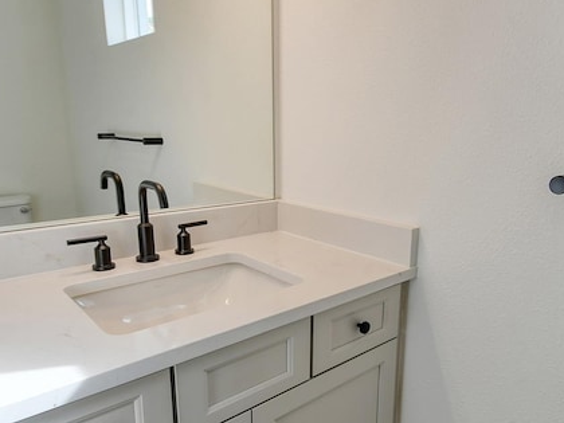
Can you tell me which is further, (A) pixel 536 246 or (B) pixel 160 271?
(B) pixel 160 271

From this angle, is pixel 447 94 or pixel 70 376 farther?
pixel 447 94

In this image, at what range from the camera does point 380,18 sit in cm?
113

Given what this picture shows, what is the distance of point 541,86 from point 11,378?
3.37 ft

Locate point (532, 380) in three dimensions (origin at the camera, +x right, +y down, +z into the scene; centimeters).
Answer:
(54, 37, 91)

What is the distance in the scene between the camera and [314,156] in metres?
1.39

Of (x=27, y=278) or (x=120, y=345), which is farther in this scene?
(x=27, y=278)

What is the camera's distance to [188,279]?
1.23 m

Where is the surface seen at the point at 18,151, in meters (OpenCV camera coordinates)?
(-0.65, -0.15, 1.19)

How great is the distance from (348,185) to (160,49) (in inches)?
27.7

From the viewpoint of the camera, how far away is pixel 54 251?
116 cm

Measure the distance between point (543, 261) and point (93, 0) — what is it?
4.24 feet

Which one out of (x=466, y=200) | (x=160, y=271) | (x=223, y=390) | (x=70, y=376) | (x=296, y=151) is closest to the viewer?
(x=70, y=376)

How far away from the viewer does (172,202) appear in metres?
1.39

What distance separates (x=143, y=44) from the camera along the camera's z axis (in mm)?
1392

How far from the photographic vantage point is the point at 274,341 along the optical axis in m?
0.89

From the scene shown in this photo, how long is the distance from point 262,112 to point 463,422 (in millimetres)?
1093

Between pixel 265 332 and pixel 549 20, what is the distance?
80 cm

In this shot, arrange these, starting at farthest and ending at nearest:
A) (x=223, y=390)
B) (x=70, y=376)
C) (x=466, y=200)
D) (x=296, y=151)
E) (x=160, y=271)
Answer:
(x=296, y=151) → (x=160, y=271) → (x=466, y=200) → (x=223, y=390) → (x=70, y=376)

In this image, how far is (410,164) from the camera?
43.4 inches

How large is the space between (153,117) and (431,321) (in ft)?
3.27

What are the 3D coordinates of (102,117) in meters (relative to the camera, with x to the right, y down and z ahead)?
(-0.49, -0.26, 1.31)

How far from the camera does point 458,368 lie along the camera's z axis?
1.05m
